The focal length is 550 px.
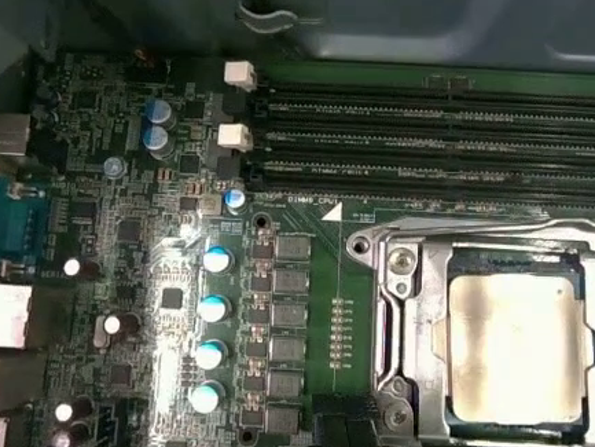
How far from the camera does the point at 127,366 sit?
0.574 ft

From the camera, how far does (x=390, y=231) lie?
0.576 feet

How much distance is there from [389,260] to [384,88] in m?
0.059

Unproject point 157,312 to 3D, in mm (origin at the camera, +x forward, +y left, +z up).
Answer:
(178, 45, -29)

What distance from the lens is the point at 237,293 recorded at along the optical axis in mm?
177

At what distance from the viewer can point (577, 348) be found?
164 mm

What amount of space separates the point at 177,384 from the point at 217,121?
0.287 ft

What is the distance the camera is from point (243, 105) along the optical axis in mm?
167

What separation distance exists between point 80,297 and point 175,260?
3.3cm

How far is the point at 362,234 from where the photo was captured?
177mm

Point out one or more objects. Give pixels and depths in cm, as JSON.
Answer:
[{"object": "metal-framed socket", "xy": [403, 341], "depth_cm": 16.8}, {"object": "green motherboard", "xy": [121, 288], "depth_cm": 17.8}]

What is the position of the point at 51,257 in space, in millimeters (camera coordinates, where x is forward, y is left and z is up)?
(181, 81, -11)

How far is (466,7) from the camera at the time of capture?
158 mm

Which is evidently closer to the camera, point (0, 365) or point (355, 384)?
point (0, 365)

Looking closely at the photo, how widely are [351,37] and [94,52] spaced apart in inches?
3.57

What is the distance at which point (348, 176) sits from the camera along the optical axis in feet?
0.595

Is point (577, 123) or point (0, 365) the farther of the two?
point (577, 123)
